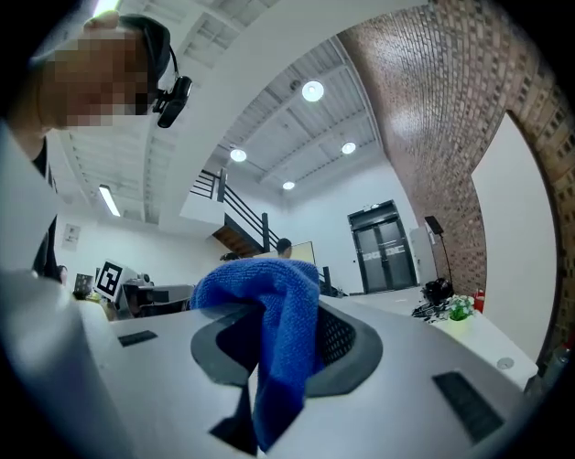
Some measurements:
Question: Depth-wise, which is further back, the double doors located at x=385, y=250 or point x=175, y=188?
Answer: double doors located at x=385, y=250

